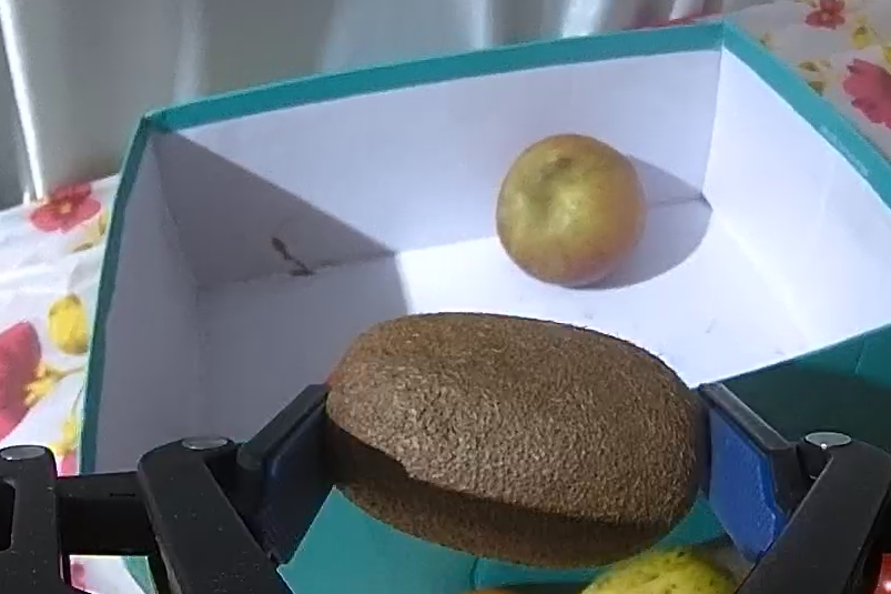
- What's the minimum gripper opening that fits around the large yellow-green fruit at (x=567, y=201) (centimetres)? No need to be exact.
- Around 7 cm, I'd say.
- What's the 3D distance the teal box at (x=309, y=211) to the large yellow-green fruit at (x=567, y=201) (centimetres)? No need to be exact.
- That's roughly 13 cm.
